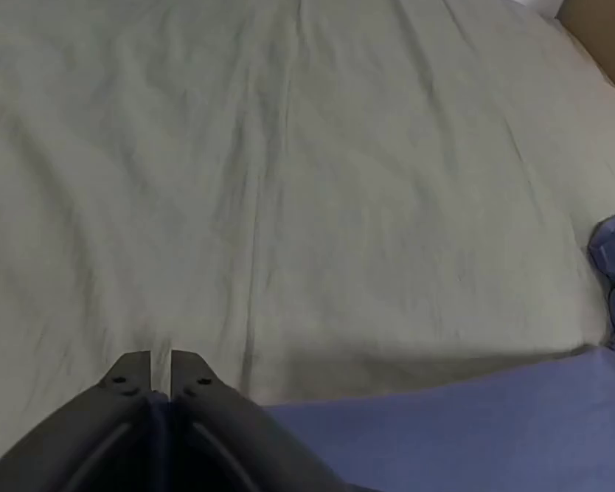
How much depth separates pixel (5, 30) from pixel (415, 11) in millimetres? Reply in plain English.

Around 270 millimetres, I think.

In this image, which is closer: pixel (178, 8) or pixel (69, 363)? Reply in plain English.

I'd say pixel (69, 363).

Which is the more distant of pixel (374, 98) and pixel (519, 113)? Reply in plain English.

Looks like pixel (519, 113).

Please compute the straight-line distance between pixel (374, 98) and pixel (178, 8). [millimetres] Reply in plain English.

Somewhere around 240 millimetres.

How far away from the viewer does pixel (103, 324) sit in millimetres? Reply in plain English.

About 207 millimetres.

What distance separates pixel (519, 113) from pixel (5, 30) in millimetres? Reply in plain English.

608 millimetres or so.

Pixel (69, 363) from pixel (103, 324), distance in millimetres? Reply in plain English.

Just about 29 millimetres.

